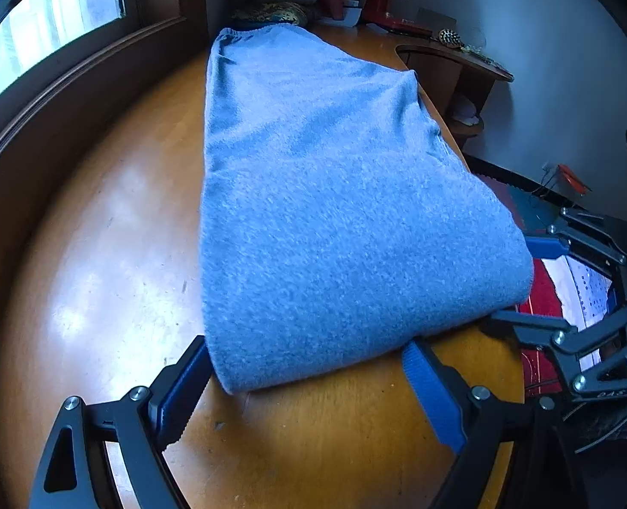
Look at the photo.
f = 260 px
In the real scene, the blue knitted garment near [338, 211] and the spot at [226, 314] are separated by 0.067 m, point to point.
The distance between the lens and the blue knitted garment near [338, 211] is 0.120 m.
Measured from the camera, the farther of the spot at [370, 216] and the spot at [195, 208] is the spot at [195, 208].
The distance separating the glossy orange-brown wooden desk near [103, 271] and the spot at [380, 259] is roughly 0.154 m.
